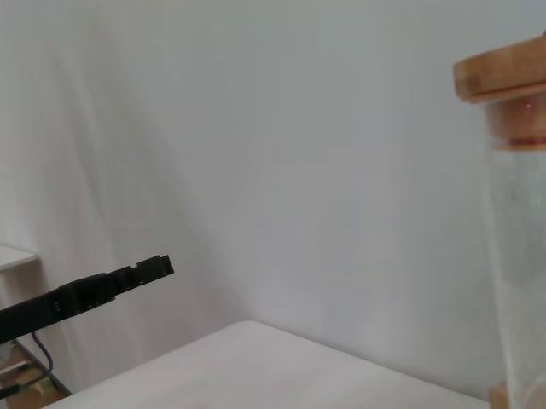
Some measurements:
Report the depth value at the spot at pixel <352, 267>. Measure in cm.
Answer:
around 63.7 centimeters
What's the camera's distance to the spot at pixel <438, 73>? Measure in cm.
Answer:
around 47.7 centimeters
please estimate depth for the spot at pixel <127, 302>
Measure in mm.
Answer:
around 1227 millimeters
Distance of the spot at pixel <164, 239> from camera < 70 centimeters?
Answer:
no
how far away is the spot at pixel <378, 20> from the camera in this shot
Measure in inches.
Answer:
around 20.1 inches
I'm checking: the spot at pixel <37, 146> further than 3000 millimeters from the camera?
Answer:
no
